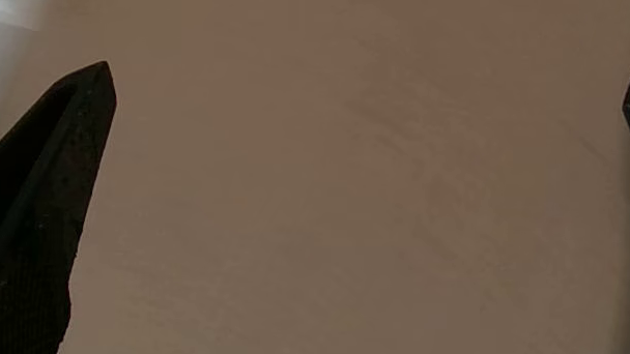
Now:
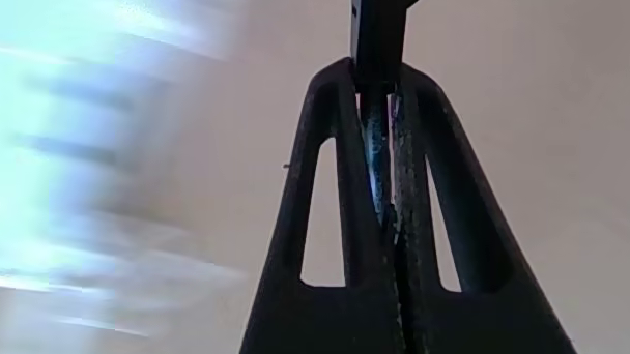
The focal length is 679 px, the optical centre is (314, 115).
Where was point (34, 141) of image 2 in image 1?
out of view
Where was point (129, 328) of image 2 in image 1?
out of view
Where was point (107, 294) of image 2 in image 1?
out of view
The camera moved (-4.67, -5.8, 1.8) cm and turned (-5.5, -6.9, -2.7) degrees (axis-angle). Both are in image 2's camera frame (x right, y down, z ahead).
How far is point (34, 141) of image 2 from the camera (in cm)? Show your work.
Same point in image 1: out of view, so can't triangulate
Estimated depth ≈ 37.2 cm
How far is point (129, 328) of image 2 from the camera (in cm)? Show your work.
Same point in image 1: out of view, so can't triangulate
Estimated depth ≈ 36.4 cm
